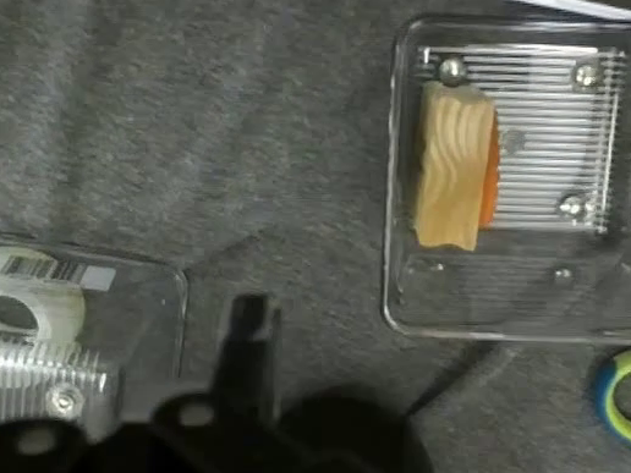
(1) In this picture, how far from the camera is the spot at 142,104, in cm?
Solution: About 35.3 cm.
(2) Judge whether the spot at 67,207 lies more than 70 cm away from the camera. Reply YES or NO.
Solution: NO
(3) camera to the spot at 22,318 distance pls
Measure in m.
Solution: Looks like 0.329 m.
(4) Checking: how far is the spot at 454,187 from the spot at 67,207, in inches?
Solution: I'd say 6.4 in.
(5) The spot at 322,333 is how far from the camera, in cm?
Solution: I'd estimate 38.0 cm.
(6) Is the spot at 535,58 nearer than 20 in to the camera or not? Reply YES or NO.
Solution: YES
